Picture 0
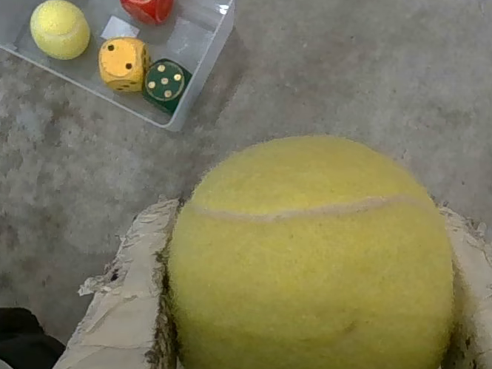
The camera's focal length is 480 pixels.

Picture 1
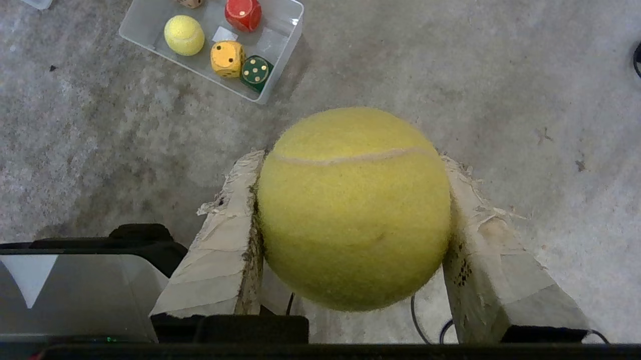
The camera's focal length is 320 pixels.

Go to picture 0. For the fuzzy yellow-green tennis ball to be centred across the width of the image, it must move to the right.
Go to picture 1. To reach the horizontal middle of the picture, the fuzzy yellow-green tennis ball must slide right.
